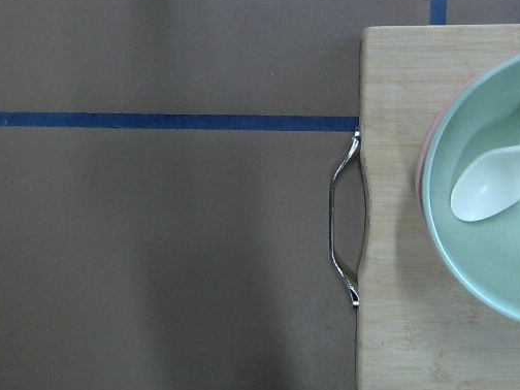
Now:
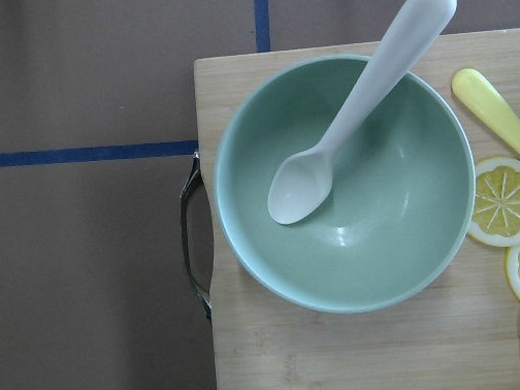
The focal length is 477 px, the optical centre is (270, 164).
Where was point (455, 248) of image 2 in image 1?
out of view
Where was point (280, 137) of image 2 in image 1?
[473, 126]
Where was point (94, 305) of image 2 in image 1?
[228, 284]
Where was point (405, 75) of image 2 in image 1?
out of view
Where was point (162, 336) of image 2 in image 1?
[299, 321]
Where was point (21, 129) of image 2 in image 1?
[157, 89]
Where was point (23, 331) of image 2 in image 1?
[149, 304]
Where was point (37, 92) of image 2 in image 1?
[178, 49]
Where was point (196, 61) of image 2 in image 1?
[367, 29]
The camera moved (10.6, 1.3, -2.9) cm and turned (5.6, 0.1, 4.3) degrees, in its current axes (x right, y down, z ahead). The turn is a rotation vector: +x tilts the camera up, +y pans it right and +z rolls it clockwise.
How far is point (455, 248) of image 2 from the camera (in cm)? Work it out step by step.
Same point in image 1: out of view, so can't triangulate
Depth ≈ 24.2 cm
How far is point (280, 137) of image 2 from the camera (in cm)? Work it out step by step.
Same point in image 1: (473, 126)
Lens distortion: small
Without the rotation = (473, 126) rotated by (-5.6, -0.1, -4.3) degrees = (469, 158)
Disparity in x = 469 - 280 = 189 px
Pixels from centre = 469 - 270 = 199 px
Depth = (focal length * move right - pixels from centre * move ahead) / disparity = (477 * 10.6 - 199 * (-2.9)) / 189 = (5056.2 - (-577.1)) / 189 = 5633.3 / 189 = 29.8 cm
